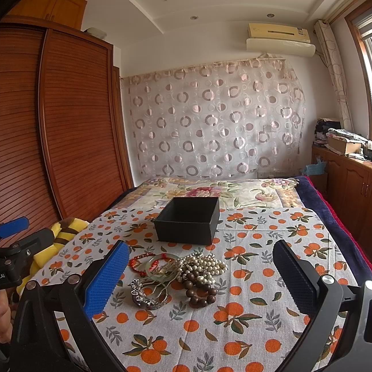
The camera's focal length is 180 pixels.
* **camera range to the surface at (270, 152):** 77.0 in
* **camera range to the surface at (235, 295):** 8.9 in
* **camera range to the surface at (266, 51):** 59.2 in
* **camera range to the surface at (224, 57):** 67.5 in
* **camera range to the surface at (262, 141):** 76.6 in
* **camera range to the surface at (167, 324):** 7.5 in
